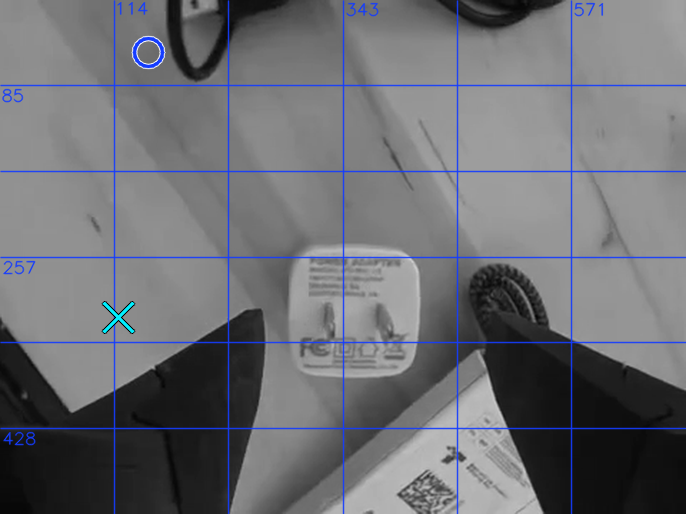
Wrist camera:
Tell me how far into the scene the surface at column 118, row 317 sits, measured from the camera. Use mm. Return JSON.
{"result_mm": 146}
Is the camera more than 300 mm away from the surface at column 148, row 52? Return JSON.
{"result": false}
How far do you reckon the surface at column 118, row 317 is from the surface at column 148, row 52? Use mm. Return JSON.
{"result_mm": 82}
